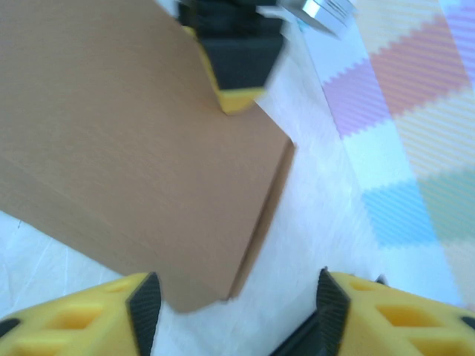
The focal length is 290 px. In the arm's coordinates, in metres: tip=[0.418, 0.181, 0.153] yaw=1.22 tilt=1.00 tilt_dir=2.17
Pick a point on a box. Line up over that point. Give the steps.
Box: pixel (124, 162)
Going straight down, the gripper lands at: (92, 278)
Gap right in the image ≈ -0.006 m (measured in the arm's xy plane; from this camera angle, the point appears right of the landing spot)
Gap up in the image ≈ 0.068 m
Image right, in the arm's axes = (cos(yaw), sin(yaw)) = (cos(1.22), sin(1.22)) = (0.344, 0.939)
Image up, in the arm's axes = (-sin(yaw), cos(yaw)) = (-0.939, 0.344)
Move = gap right × image right + gap up × image up = -0.006 × (0.344, 0.939) + 0.068 × (-0.939, 0.344) = (-0.066, 0.018) m
Target = tip + move = (0.418, 0.181) + (-0.066, 0.018) = (0.352, 0.199) m
Length of the move = √((-0.066)² + 0.018²) = 0.068 m
Lined up already (within 0.02 m)? 0.068 ≥ 0.02, so no
